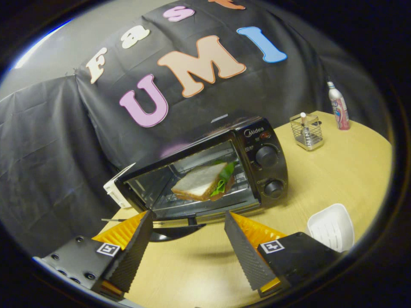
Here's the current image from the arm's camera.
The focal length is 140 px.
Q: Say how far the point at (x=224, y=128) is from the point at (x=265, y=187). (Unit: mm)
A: Roughly 136 mm in a straight line.
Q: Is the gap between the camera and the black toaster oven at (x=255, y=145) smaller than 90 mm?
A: no
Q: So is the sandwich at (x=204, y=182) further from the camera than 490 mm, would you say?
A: no
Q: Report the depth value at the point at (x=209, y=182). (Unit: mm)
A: Depth: 262 mm.
